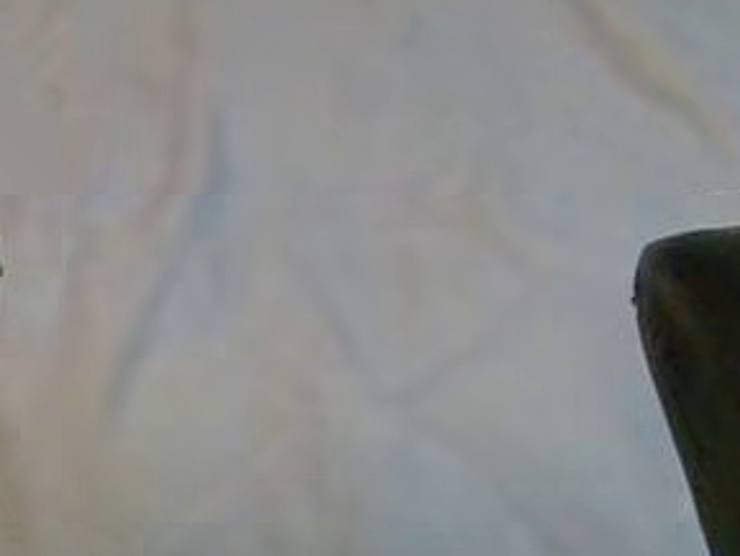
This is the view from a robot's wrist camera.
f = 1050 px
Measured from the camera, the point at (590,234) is 450 millimeters away.
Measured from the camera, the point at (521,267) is 429 millimeters away.
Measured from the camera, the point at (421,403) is 368 millimeters away.
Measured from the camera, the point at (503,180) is 479 millimeters away.
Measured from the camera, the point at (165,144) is 481 millimeters away.
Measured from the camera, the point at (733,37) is 611 millimeters away.
